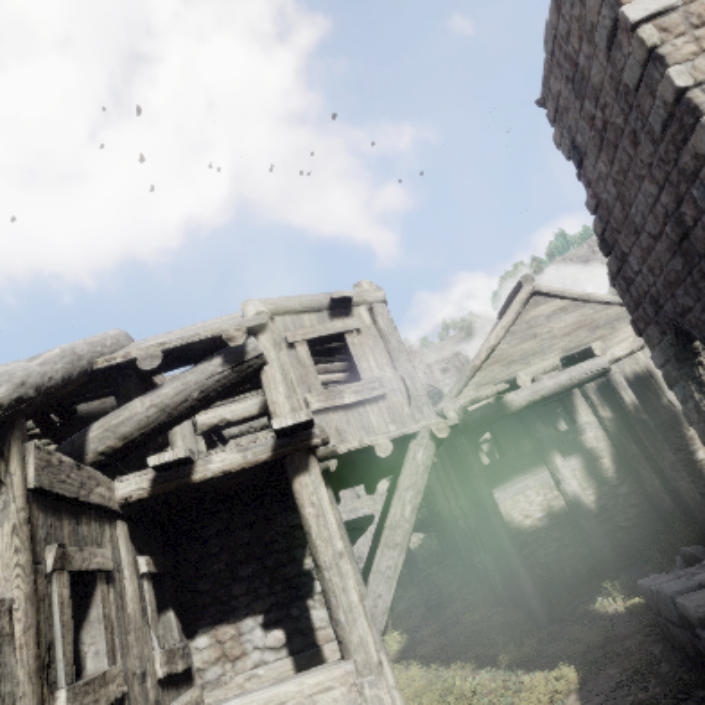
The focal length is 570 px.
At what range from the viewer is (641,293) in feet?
38.6

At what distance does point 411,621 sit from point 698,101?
18.5 meters

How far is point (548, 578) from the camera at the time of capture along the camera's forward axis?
16325 mm

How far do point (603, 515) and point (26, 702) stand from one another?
15.9 m

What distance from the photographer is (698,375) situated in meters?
11.1

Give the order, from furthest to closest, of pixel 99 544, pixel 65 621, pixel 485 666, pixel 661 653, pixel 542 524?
pixel 542 524 > pixel 485 666 > pixel 661 653 > pixel 99 544 > pixel 65 621

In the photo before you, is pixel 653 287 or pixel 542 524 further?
pixel 542 524

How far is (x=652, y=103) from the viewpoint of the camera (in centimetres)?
852

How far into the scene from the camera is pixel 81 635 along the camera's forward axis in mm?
5697

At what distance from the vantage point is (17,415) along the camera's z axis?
5.01 meters

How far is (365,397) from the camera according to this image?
32.5 ft

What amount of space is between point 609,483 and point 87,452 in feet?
48.9

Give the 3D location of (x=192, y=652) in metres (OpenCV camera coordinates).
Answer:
(-2.35, 4.34, 8.37)

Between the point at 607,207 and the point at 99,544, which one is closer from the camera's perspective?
the point at 99,544

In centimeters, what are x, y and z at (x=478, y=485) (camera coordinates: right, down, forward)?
(320, 342, 1522)

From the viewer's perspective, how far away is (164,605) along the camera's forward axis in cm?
801

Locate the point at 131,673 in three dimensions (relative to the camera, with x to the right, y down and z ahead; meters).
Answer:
(-2.40, 3.46, 6.19)

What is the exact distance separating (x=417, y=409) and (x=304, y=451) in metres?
3.11

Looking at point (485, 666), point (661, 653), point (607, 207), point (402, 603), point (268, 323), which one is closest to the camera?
point (268, 323)

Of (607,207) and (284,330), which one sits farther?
(607,207)

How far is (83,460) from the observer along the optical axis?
23.1 ft

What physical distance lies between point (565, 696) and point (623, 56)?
10477 millimetres

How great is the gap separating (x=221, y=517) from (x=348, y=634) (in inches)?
131
